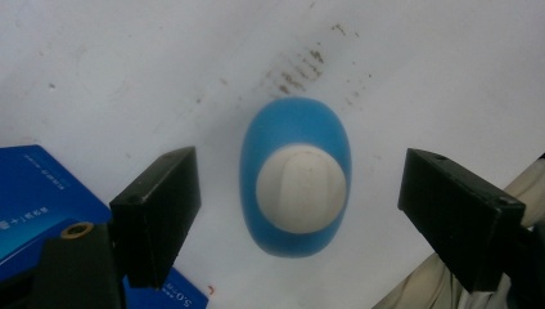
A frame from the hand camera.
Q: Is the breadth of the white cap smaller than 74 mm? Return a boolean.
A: true
